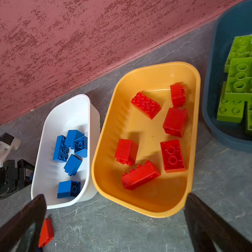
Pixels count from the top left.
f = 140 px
* **the teal tub at column 241, row 17 separation from fingertips:** 36.2 cm
